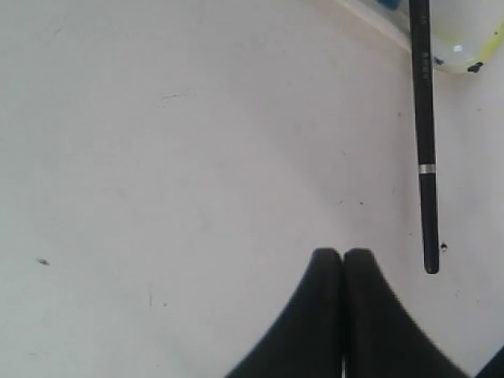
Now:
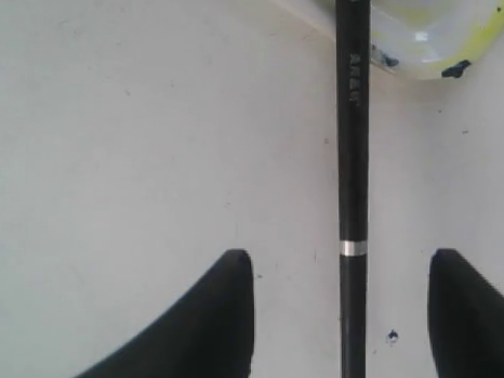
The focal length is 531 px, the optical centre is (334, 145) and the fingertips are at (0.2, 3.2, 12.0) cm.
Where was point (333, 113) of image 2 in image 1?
[408, 90]
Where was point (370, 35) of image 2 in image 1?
[430, 43]
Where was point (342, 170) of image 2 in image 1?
[418, 121]
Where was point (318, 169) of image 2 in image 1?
[395, 132]
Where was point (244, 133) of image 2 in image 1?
[352, 108]
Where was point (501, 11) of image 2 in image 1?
[497, 34]
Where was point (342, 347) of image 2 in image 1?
[422, 234]
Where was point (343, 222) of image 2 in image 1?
[420, 153]
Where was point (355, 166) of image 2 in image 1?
[427, 117]
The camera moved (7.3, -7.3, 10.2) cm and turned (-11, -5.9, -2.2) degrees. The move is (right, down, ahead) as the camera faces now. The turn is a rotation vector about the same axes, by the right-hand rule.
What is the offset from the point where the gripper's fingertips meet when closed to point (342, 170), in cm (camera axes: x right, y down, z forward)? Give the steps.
In image 1: (418, 121)
Lens distortion: small
With the camera's turn undone = (418, 121) rotated by (11, 5.9, 2.2) degrees = (481, 19)
Shift in y = 19 - 170 = -151 px
Pixels from centre = 19 - 145 = -126 px
Depth = (focal length · move down - pixels from centre · move ahead) / shift = (531 · (-7.3) - (-126) · 10.2) / (-151) = (-3876.3 - (-1285.2)) / (-151) = -2591.1 / (-151) = 17.2 cm
Right of the camera = (x - centre x) · depth / focal length = (342 - 334) · 17.2 / 531 = 0.3 cm
Down from the camera = (y - centre y) · depth / focal length = (170 - 145) · 17.2 / 531 = 0.8 cm
From the fingertips = (right, down, depth) - fingertips = (0.3, 0.8, 17.2) - (0.2, 3.2, 12.0) = (0.1, -2.4, 5.2) cm
Is that point where the fingertips would close? no
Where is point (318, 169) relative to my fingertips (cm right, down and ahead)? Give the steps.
In image 1: (395, 132)
Lens distortion: small
With the camera's turn undone = (395, 132) rotated by (11, 5.9, 2.2) degrees = (456, 31)
Shift in x = 456 - 318 = 138 px
Pixels from centre = 456 - 334 = 122 px
Depth = (focal length · move right - pixels from centre · move ahead) / shift = (531 · 7.3 - 122 · 10.2) / 138 = (3876.3 - 1244.4) / 138 = 2631.9 / 138 = 19.1 cm
Right of the camera = (x - centre x) · depth / focal length = (318 - 334) · 19.1 / 531 = -0.6 cm
Down from the camera = (y - centre y) · depth / focal length = (169 - 145) · 19.1 / 531 = 0.9 cm
From the fingertips = (right, down, depth) - fingertips = (-0.6, 0.9, 19.1) - (0.2, 3.2, 12.0) = (-0.8, -2.3, 7.1) cm
Is that point where the fingertips would close? no
